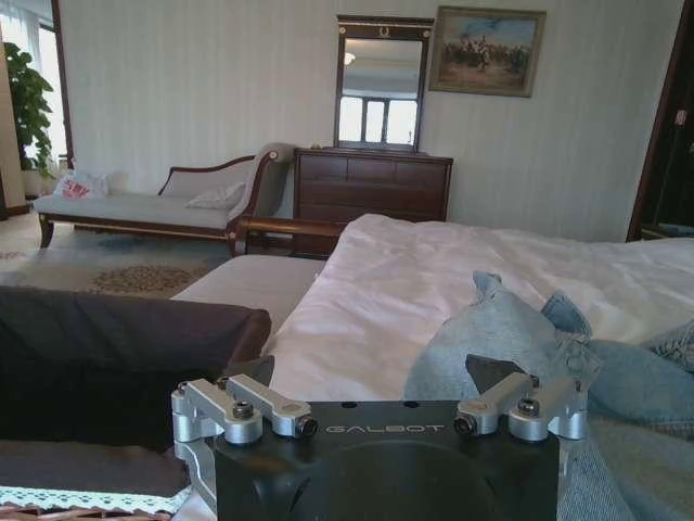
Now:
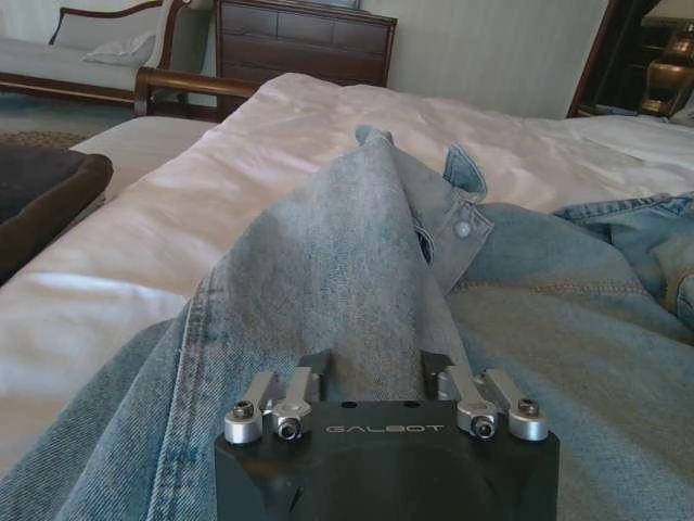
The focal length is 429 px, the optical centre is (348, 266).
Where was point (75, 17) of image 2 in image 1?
[181, 173]
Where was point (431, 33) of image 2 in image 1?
[483, 166]
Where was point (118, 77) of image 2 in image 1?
[213, 219]
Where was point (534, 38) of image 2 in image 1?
[583, 165]
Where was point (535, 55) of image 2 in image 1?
[586, 179]
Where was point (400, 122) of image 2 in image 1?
[478, 258]
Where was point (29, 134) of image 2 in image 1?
[136, 268]
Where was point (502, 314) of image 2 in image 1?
[626, 451]
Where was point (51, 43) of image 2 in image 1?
[160, 194]
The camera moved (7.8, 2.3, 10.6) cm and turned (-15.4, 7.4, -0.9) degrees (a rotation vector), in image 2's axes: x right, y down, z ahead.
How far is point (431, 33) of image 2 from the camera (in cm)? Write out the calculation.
In image 1: (483, 166)
Lens distortion: small
Corrected for the turn = (483, 166) rotated by (15.4, -7.4, 0.9) degrees = (437, 41)
Disparity in y = 41 - 33 = 8 px, too small to triangulate
Depth by eye ~ 321.0 cm
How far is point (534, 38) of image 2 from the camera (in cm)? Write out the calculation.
In image 1: (583, 165)
Lens distortion: small
Corrected for the turn = (583, 165) rotated by (15.4, -7.4, 0.9) degrees = (537, 46)
Disparity in y = 46 - 38 = 8 px, too small to triangulate
Depth by eye ~ 323.6 cm
